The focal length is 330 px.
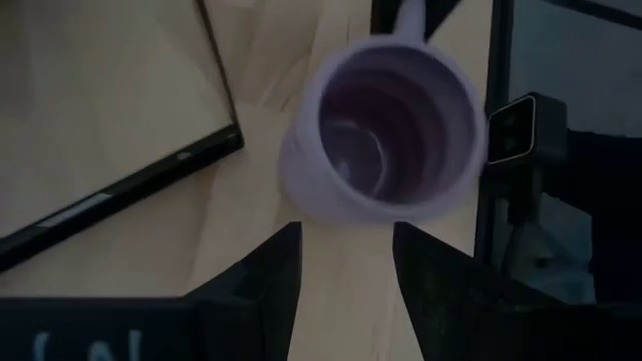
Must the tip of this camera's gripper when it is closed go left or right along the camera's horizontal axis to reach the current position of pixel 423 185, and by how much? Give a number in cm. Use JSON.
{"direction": "right", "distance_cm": 3.9}

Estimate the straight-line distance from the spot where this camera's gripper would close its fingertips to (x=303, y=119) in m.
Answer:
0.05

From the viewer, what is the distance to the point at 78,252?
0.20 m

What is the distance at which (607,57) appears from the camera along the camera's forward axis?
31.2 cm

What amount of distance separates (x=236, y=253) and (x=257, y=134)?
84 mm

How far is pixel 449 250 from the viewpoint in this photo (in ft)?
0.27

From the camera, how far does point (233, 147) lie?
21.4 cm

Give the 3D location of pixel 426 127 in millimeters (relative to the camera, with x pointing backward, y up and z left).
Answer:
(-168, 29, -54)

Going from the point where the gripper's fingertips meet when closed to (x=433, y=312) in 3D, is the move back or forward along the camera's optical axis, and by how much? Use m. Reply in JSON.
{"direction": "back", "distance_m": 0.032}

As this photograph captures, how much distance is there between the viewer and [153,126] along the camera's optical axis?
0.18 m

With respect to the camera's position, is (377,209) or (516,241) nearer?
(377,209)

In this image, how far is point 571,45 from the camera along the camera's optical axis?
1.006 feet

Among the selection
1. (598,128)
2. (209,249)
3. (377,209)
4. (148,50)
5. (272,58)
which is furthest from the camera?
(598,128)

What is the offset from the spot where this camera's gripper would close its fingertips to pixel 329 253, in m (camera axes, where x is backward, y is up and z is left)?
(-0.118, -0.030, 0.006)

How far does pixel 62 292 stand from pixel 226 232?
10.0 cm

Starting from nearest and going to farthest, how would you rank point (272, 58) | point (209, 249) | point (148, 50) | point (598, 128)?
point (148, 50), point (209, 249), point (272, 58), point (598, 128)

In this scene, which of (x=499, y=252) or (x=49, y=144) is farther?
(x=499, y=252)

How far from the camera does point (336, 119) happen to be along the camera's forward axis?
20.2 cm

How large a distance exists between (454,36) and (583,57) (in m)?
0.13

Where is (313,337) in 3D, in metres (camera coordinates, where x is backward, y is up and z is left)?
(-0.215, -0.102, 0.006)

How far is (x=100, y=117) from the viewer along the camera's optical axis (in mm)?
173

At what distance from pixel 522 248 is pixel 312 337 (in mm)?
175

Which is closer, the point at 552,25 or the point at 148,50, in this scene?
the point at 148,50

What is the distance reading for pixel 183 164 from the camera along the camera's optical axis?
0.620 ft

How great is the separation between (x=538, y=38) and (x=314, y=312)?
315mm

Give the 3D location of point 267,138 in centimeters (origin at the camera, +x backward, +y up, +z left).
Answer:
(-23.5, 3.2, 4.0)

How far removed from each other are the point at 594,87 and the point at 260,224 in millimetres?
330
